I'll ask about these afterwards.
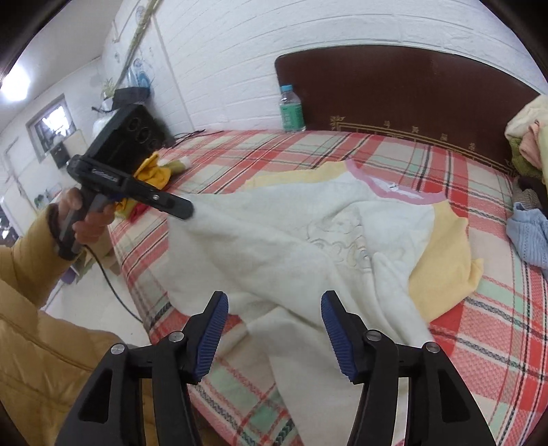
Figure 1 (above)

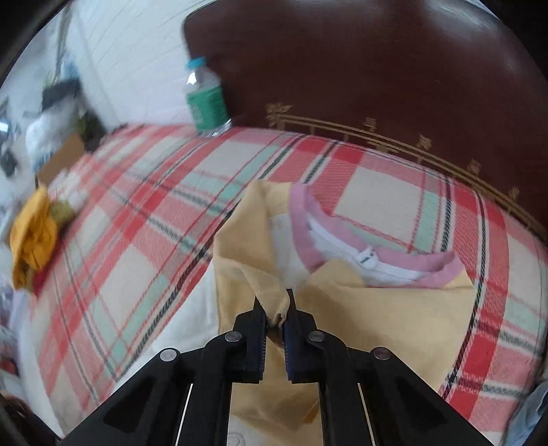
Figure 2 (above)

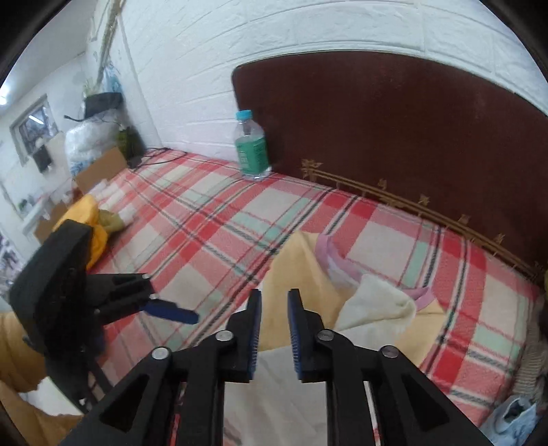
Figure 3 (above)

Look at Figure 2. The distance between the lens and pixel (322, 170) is 19.8 cm.
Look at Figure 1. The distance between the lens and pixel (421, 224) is 20.8 cm.
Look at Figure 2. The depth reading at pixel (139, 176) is 25.5 cm.
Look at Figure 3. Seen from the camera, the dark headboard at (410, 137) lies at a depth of 22.4 cm.
